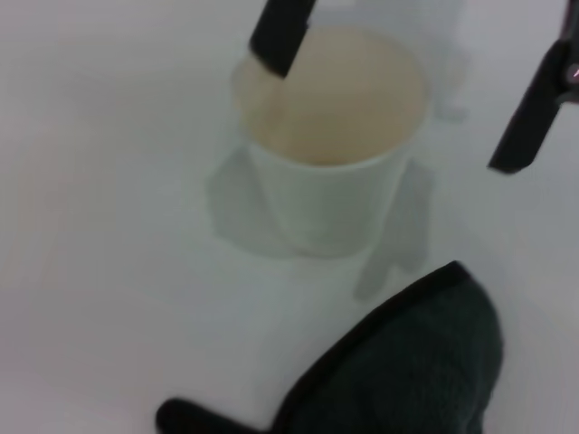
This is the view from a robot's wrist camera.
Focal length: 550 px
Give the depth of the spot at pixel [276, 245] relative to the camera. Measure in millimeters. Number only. 253
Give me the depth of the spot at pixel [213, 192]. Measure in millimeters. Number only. 271
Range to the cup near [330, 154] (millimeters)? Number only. 260
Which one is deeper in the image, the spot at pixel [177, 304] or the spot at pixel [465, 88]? spot at pixel [465, 88]
